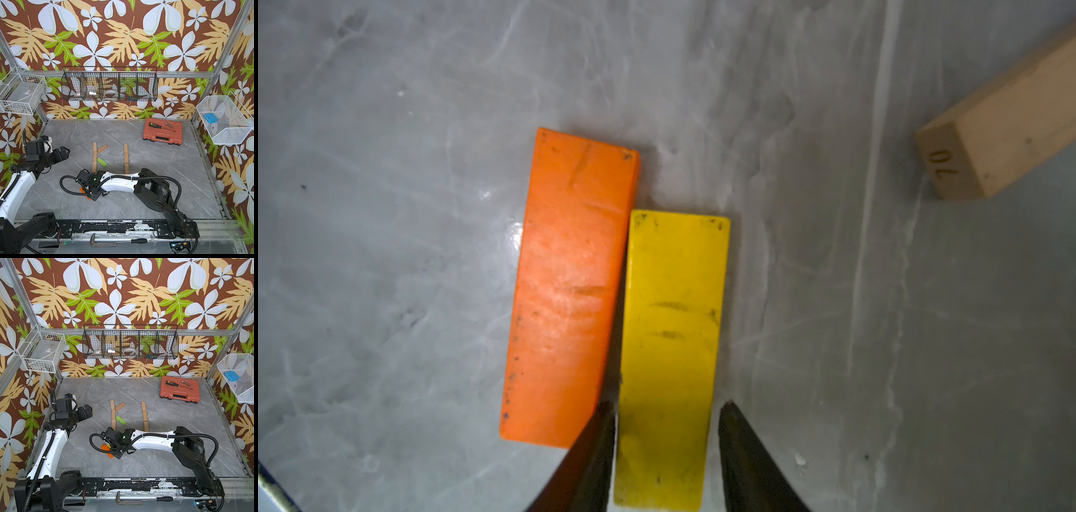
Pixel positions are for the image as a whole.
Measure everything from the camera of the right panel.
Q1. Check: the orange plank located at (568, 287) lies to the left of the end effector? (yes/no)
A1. yes

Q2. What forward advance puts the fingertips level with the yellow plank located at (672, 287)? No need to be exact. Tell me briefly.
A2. The approach-axis offset between the TCP and the yellow plank located at (672, 287) is 1 centimetre.

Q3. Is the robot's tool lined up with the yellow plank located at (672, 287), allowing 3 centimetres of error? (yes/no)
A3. no

